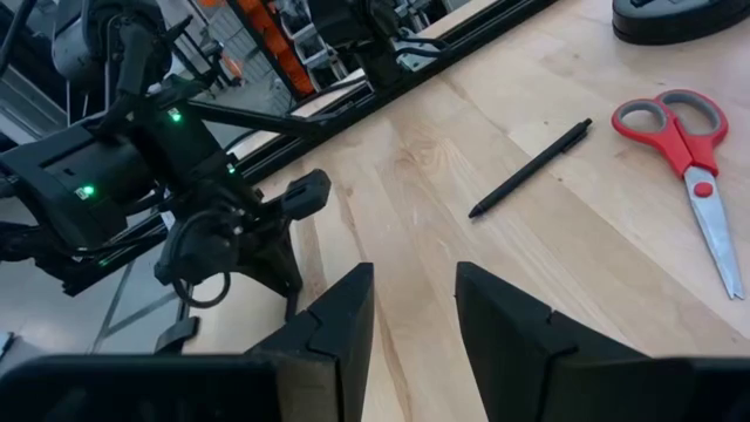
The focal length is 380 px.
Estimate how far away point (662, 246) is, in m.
0.252
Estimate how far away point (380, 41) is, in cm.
52.0
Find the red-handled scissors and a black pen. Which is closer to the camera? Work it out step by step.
Red-handled scissors: pixel (686, 147), depth ≈ 28.2 cm
Black pen: pixel (571, 138), depth ≈ 34.6 cm
Comparison: 28.2 < 34.6
Closer: red-handled scissors
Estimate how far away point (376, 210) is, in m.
0.415
